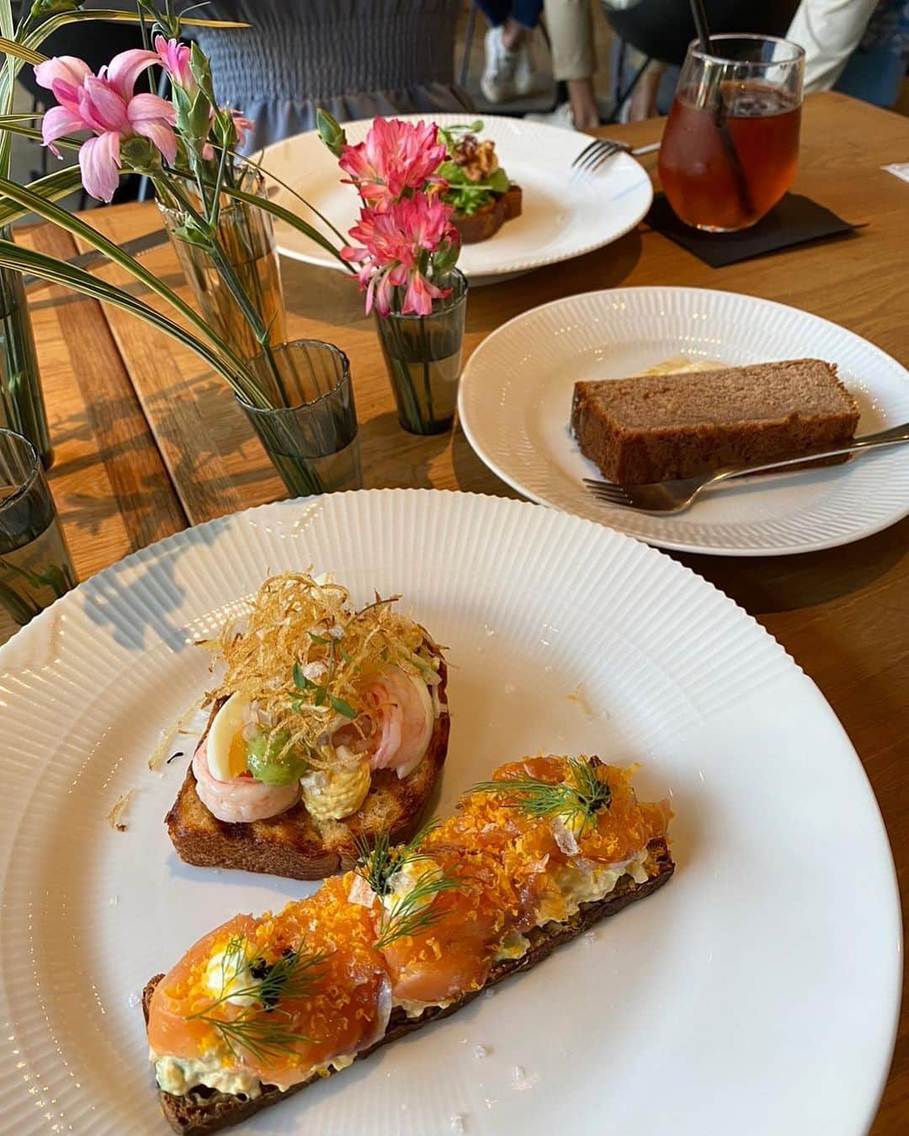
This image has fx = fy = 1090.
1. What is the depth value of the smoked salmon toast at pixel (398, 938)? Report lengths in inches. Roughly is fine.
About 12 in.
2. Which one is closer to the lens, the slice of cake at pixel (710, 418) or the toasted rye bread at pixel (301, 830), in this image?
The toasted rye bread.
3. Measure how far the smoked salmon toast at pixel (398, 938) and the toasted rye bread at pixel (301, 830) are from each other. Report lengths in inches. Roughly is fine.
About 2 in.
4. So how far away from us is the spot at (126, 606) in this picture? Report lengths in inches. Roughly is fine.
About 16 in.
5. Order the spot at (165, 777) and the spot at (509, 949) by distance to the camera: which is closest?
The spot at (509, 949).
